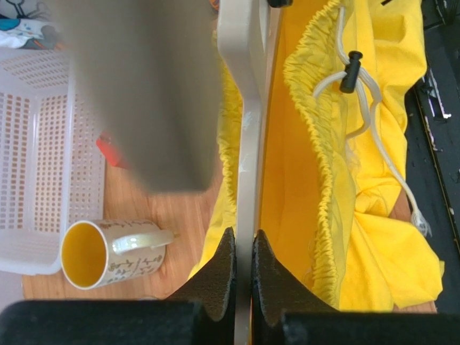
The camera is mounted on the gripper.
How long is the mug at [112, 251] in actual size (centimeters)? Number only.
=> 14
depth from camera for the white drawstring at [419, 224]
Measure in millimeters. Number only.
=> 381
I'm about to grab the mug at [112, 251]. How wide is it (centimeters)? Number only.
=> 8
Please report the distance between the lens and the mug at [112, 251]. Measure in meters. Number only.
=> 0.43
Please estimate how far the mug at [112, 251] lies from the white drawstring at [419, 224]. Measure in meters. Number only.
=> 0.36
